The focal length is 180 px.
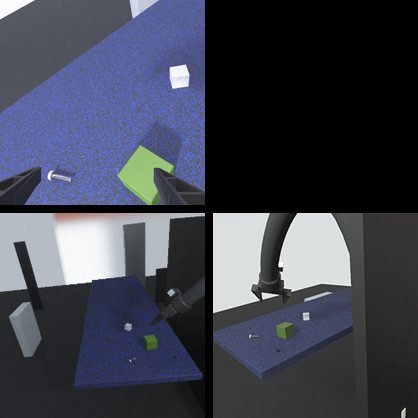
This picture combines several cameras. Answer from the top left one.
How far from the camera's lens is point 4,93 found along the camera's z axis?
2131 millimetres

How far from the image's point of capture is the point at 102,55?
47.6 cm

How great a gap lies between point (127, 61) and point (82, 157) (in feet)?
0.80

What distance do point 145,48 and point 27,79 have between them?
6.575ft

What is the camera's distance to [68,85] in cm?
43.9

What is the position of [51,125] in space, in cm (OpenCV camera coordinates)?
(-10.2, 4.5, 37.5)

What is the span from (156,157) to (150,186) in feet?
0.11

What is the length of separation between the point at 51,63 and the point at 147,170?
2224 mm

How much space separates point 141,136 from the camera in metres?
0.30

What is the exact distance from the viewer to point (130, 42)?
1.565 ft

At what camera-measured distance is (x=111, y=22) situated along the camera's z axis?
8.168 feet

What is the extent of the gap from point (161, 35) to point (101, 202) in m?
0.40

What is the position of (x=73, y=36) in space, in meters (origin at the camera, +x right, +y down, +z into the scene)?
(-0.404, -0.921, 2.546)

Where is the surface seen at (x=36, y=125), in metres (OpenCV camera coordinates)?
(-0.137, 0.048, 0.386)

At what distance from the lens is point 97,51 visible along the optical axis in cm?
49.5

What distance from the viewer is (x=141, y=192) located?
204 millimetres

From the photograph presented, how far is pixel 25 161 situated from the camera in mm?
338

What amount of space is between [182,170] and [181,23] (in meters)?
0.39
